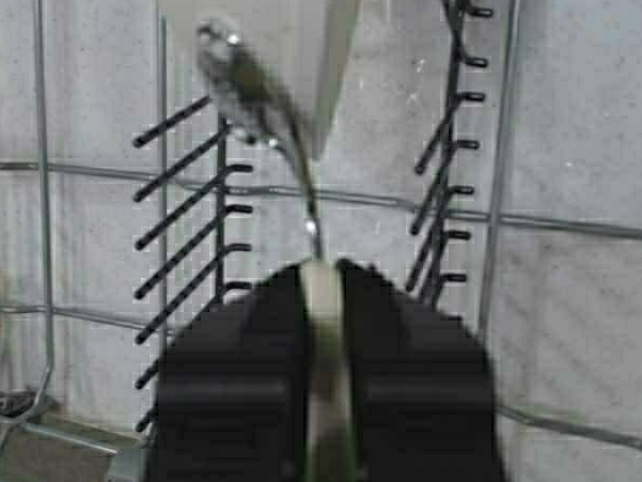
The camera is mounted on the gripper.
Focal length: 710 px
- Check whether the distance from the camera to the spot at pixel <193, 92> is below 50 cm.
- yes
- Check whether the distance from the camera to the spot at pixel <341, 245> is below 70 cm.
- yes
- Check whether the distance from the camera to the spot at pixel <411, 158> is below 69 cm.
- yes
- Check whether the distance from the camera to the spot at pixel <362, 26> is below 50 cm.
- yes
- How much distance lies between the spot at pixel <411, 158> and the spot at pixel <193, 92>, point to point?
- 100 mm
